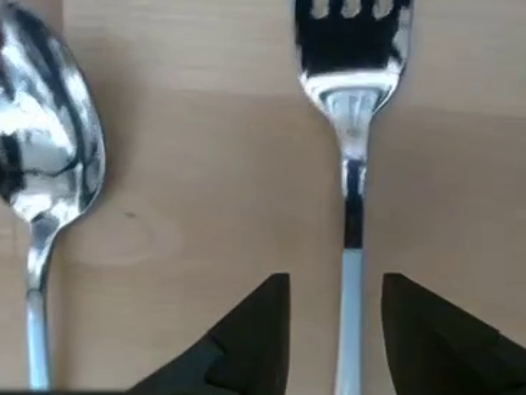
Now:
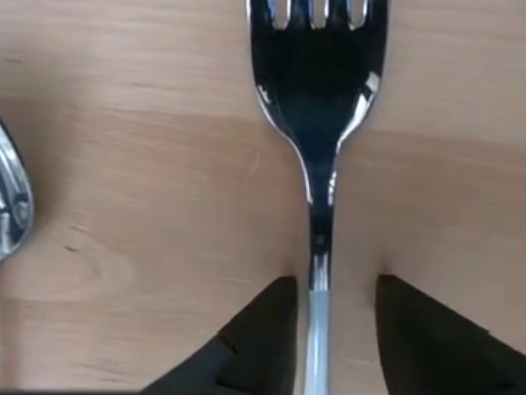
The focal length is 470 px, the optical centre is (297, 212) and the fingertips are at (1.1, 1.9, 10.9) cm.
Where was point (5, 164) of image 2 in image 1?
[85, 124]
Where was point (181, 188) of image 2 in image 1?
[231, 161]
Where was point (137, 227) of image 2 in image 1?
[189, 195]
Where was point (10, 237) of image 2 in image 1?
[81, 199]
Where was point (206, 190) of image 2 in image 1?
[252, 163]
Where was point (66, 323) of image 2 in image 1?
[120, 288]
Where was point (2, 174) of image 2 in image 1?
[82, 132]
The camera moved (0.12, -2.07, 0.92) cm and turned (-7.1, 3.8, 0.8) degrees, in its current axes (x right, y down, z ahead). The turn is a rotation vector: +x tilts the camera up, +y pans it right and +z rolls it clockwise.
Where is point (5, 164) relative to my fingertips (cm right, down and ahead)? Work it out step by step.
Same point in image 1: (85, 124)
Lens distortion: small
Without the rotation = (85, 124) rotated by (7.1, -3.8, -0.8) degrees = (37, 61)
Disparity in y = 61 − 164 = -103 px
Pixels from centre = 61 − 212 = -151 px
Depth = (focal length × move down − pixels from centre × move ahead) ÷ disparity = (470 × (-2.07) − (-151) × 0.92) ÷ (-103) = (-972.9 − (-138.92)) ÷ (-103) = -833.98 ÷ (-103) = 8.1 cm
Right of the camera = (x − centre x) × depth ÷ focal length = (5 − 297) × 8.1 ÷ 470 = -5.0 cm
Down from the camera = (y − centre y) × depth ÷ focal length = (164 − 212) × 8.1 ÷ 470 = -0.8 cm
Offset = (right, down, depth) − fingertips = (-5.0, -0.8, 8.1) − (1.1, 1.9, 10.9) = (-6.1, -2.7, -2.8) cm
Is that point where the fingertips would close? no
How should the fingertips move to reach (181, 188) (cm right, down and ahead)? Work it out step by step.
Same point in image 1: (231, 161)
Lens distortion: small
Without the rotation = (231, 161) rotated by (7.1, -3.8, -0.8) degrees = (196, 101)
Disparity in y = 101 − 188 = -87 px
Pixels from centre = 101 − 212 = -111 px
Depth = (focal length × move down − pixels from centre × move ahead) ÷ disparity = (470 × (-2.07) − (-111) × 0.92) ÷ (-87) = (-972.9 − (-102.12)) ÷ (-87) = -870.78 ÷ (-87) = 10.0 cm
Right of the camera = (x − centre x) × depth ÷ focal length = (181 − 297) × 10.0 ÷ 470 = -2.5 cm
Down from the camera = (y − centre y) × depth ÷ focal length = (188 − 212) × 10.0 ÷ 470 = -0.5 cm
Offset = (right, down, depth) − fingertips = (-2.5, -0.5, 10.0) − (1.1, 1.9, 10.9) = (-3.6, -2.4, -0.9) cm
Is that point where the fingertips would close? no
